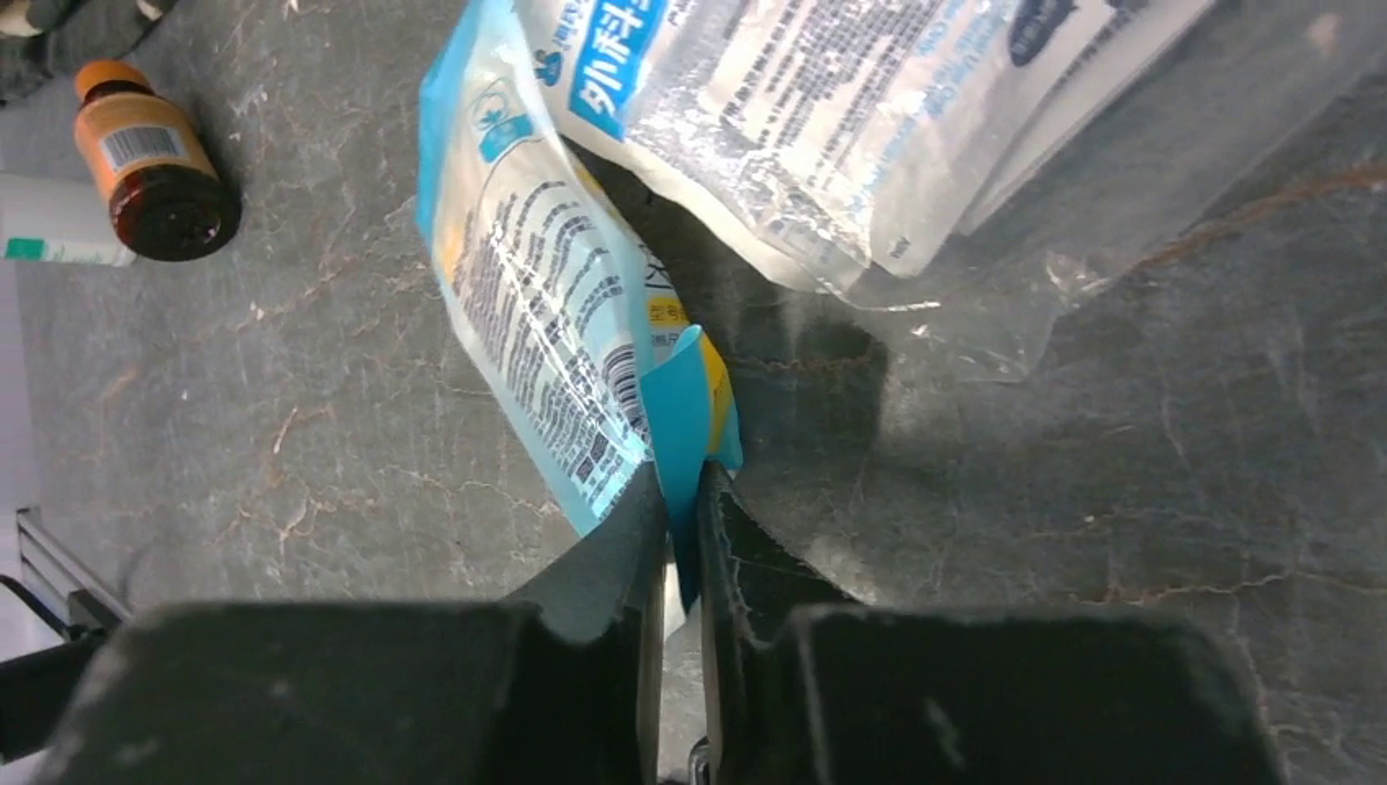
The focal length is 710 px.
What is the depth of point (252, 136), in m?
0.301
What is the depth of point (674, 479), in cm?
12.7
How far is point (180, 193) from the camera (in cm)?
29.1
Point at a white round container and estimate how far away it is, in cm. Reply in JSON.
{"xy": [54, 224], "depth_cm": 36.8}
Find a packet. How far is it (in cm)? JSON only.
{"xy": [604, 372], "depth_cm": 14.7}
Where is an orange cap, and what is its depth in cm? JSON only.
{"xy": [103, 72], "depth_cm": 31.7}
